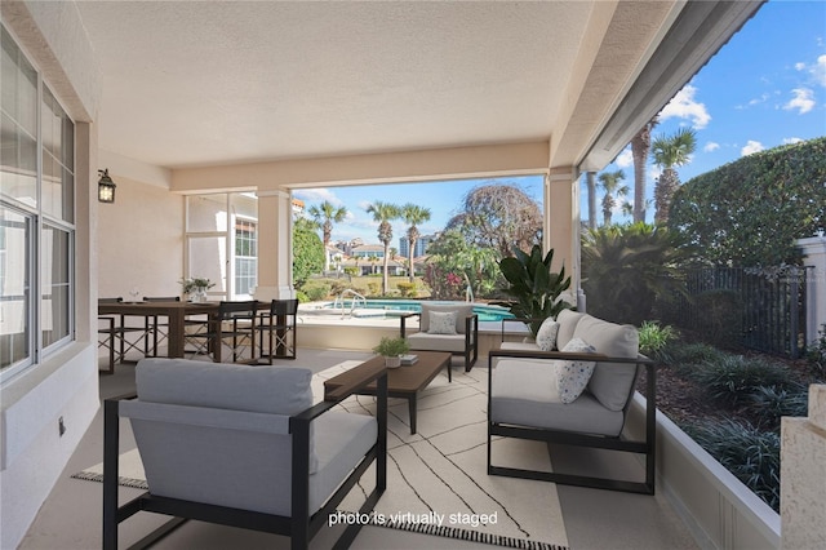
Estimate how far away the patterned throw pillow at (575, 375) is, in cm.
227.9
